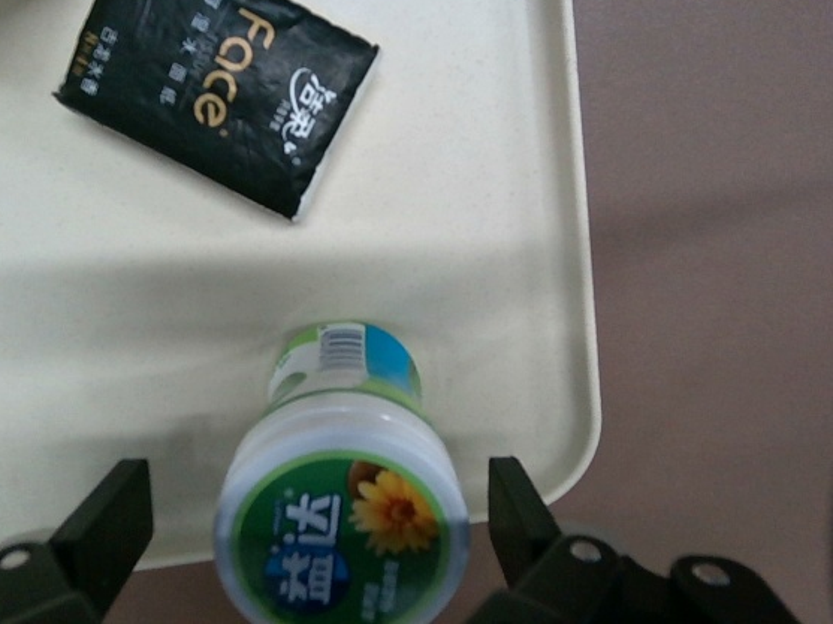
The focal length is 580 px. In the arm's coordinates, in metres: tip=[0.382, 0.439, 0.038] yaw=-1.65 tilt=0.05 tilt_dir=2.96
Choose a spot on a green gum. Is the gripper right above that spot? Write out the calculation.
Green gum: at (343, 528)
Where the gripper would land: (324, 463)
Error right in the picture ≈ 0.006 m
Error up in the picture ≈ 0.001 m
Picture right, in the arm's axes = (cos(yaw), sin(yaw)) = (cos(-1.65), sin(-1.65)) = (-0.079, -0.997)
Picture up, in the arm's axes = (-sin(yaw), cos(yaw)) = (0.997, -0.079)
Move = error right · picture right + error up · picture up = 0.006 · (-0.079, -0.997) + 0.001 · (0.997, -0.079) = (0.001, -0.006) m
Goal = tip + move = (0.382, 0.439) + (0.001, -0.006) = (0.383, 0.433) m
Length of the move = √(0.001² + (-0.006)²) = 0.006 m
Lined up (within 0.02 m)? 0.006 < 0.02, so yes
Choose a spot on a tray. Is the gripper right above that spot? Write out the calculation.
Tray: at (11, 401)
Where the gripper would land: (324, 463)
Error right in the picture ≈ -0.113 m
Error up in the picture ≈ 0.000 m
Picture right, in the arm's axes = (cos(yaw), sin(yaw)) = (cos(-1.65), sin(-1.65)) = (-0.079, -0.997)
Picture up, in the arm's axes = (-sin(yaw), cos(yaw)) = (0.997, -0.079)
Move = error right · picture right + error up · picture up = -0.113 · (-0.079, -0.997) + 0.000 · (0.997, -0.079) = (0.009, 0.113) m
Goal = tip + move = (0.382, 0.439) + (0.009, 0.113) = (0.391, 0.552) m
Length of the move = √(0.009² + 0.113²) = 0.113 m
Lined up (within 0.02 m)? 0.113 ≥ 0.02, so no
